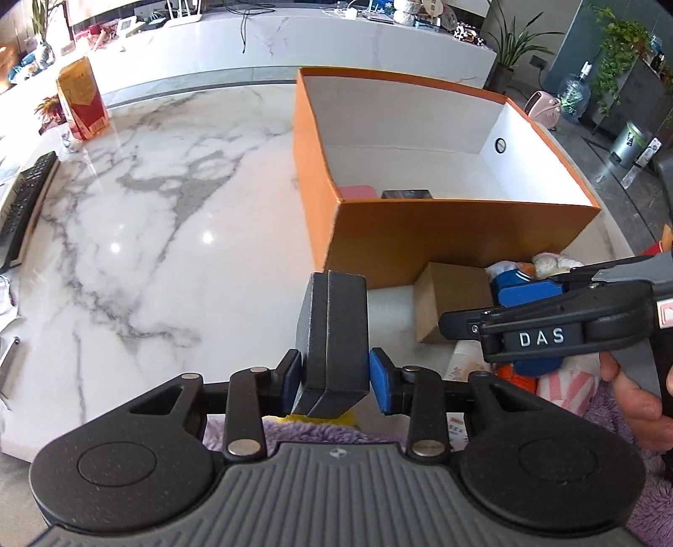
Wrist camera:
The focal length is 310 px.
**At what distance from the camera does point <217, 261> appear in cm?**
28.0 cm

**depth from camera for the dark grey box at <332, 341>
(Unit: cm)
If it isn't there, say "missing".**
15.0 cm

**Please tell me the depth of point <276, 45> as seen from the camera. (Unit: cm)**
124.6 cm

**Point to any marble table. If it isn't there, say "missing".**
<147, 219>

